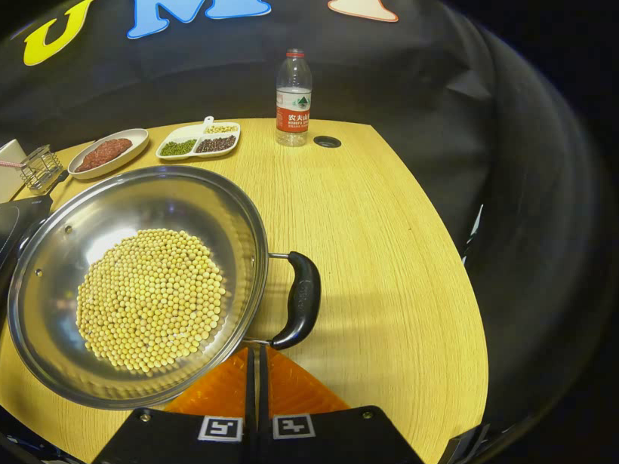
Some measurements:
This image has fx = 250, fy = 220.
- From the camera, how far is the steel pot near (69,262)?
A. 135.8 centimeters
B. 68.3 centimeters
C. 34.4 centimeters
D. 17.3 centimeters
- D
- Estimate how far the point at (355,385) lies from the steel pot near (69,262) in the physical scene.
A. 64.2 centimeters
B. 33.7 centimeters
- B
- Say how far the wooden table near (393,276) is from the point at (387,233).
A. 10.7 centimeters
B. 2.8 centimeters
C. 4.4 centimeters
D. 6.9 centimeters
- D
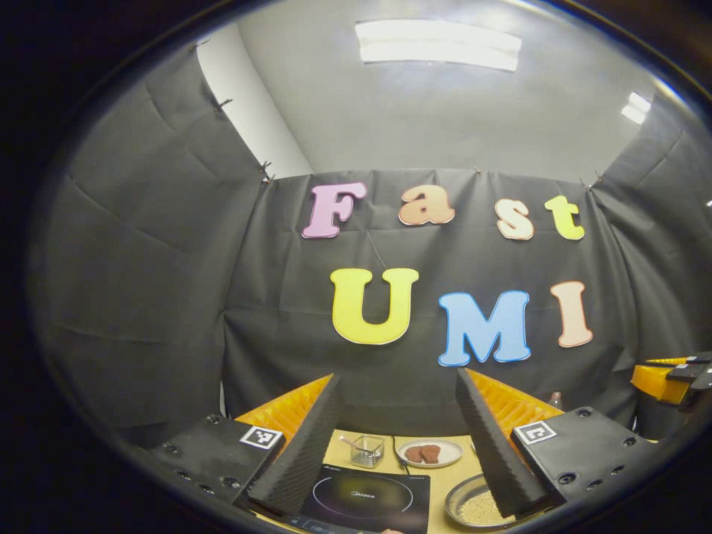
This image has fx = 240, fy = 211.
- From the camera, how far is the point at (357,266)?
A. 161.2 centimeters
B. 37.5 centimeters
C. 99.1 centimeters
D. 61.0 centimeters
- C
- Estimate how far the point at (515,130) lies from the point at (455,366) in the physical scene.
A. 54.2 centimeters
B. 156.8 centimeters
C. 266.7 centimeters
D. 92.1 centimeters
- C
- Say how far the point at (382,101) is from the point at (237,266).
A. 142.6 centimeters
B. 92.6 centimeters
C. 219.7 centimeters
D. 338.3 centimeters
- C
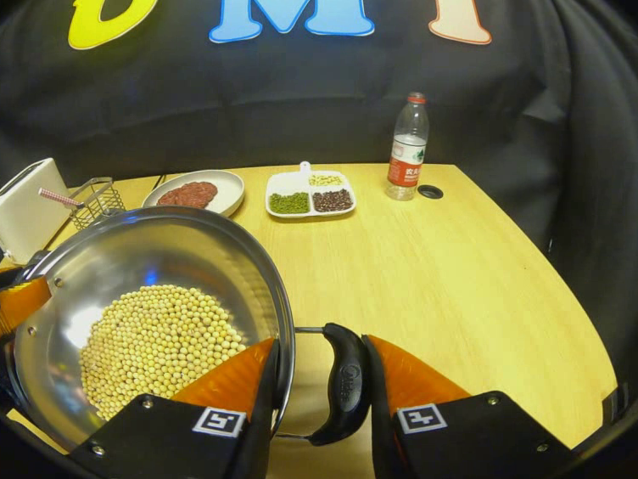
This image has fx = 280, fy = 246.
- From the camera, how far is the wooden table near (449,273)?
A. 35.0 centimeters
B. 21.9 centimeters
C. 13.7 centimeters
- A
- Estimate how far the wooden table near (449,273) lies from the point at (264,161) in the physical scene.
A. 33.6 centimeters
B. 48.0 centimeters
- B
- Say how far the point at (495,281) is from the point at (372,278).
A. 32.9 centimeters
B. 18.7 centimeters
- B
